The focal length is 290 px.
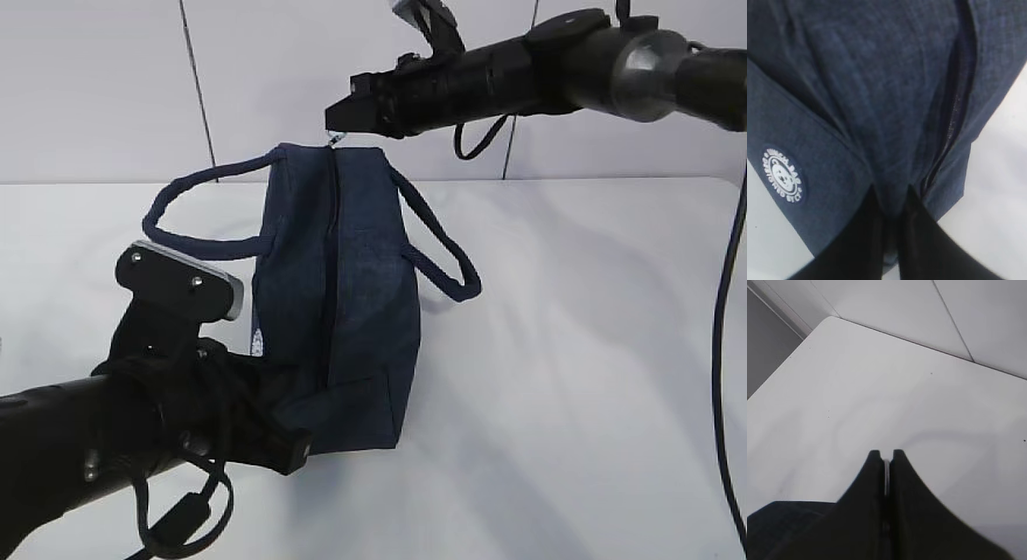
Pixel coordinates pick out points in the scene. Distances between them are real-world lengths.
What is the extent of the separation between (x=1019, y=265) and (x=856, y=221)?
0.622 feet

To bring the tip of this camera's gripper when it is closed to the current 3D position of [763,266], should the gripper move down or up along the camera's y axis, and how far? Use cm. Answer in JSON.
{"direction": "down", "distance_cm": 6.2}

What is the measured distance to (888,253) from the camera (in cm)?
11.2

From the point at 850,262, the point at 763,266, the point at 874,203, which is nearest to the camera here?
the point at 850,262

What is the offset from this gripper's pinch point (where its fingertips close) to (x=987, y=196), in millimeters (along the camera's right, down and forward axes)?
(86, 22, 132)

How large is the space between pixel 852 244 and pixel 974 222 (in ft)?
0.61

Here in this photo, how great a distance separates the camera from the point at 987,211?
24.6 cm

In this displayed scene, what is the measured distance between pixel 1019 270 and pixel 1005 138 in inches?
4.75

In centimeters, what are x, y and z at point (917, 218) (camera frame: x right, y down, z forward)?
(0.9, 2.4, 9.0)

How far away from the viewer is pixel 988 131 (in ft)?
0.96

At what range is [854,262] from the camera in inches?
2.70

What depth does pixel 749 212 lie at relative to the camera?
22.9cm

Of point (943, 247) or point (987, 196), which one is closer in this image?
point (943, 247)

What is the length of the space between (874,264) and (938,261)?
0.01 m

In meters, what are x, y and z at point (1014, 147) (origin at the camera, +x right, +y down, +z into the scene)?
(0.124, 0.008, 0.283)

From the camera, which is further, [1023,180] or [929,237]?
[1023,180]

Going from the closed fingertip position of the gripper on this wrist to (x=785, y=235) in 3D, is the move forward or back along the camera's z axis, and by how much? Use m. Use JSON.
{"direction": "forward", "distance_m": 0.100}

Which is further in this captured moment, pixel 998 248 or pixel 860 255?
pixel 998 248

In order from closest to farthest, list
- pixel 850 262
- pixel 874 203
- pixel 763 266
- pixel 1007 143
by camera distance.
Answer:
pixel 850 262, pixel 874 203, pixel 763 266, pixel 1007 143

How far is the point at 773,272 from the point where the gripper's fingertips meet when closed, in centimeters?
13.6

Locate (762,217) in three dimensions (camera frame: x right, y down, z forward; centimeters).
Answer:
(-9.7, 6.0, 22.7)

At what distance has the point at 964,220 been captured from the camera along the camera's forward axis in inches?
9.46

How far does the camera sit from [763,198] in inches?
9.26

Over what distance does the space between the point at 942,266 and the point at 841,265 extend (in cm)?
2.3

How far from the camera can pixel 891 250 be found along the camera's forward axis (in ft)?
0.37

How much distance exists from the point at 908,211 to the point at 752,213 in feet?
0.58

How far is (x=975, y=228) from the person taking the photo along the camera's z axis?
0.780 feet
